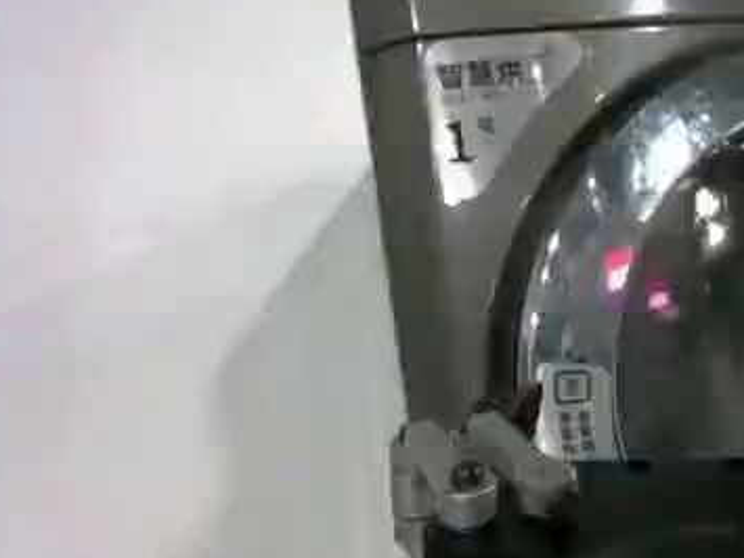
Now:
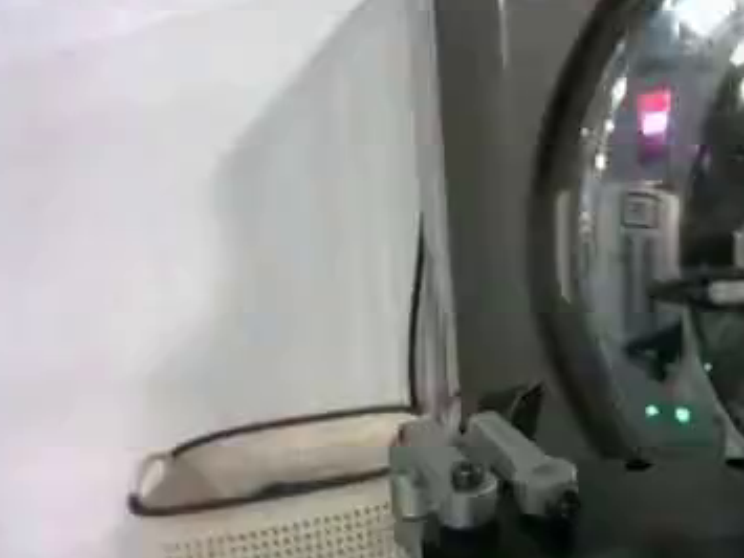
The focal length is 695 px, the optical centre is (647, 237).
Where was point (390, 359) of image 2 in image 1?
[392, 557]
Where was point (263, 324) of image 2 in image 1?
[259, 531]
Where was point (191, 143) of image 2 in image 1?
[183, 356]
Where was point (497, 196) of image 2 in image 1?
[453, 389]
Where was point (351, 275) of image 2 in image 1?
[346, 467]
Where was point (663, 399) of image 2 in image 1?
out of view
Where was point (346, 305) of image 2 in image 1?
[344, 499]
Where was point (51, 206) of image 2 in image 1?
[43, 439]
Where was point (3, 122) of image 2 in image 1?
[0, 363]
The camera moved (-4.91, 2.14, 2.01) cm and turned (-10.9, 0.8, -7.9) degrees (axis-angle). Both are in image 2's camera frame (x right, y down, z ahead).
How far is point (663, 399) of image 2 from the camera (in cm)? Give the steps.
In image 1: out of view, so can't triangulate
Estimated depth ≈ 50.8 cm
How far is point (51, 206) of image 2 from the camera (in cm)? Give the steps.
In image 1: (43, 439)
Lens distortion: too large to triangulate
Estimated depth ≈ 97.5 cm
